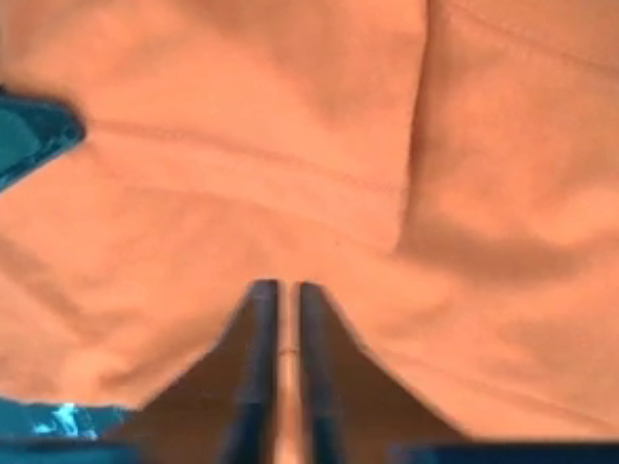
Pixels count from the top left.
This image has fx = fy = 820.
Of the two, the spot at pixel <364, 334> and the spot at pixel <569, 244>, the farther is the spot at pixel <364, 334>.
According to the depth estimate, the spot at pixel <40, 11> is 25.2cm from the camera.
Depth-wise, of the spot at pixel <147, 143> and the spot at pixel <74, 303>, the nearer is the spot at pixel <147, 143>.
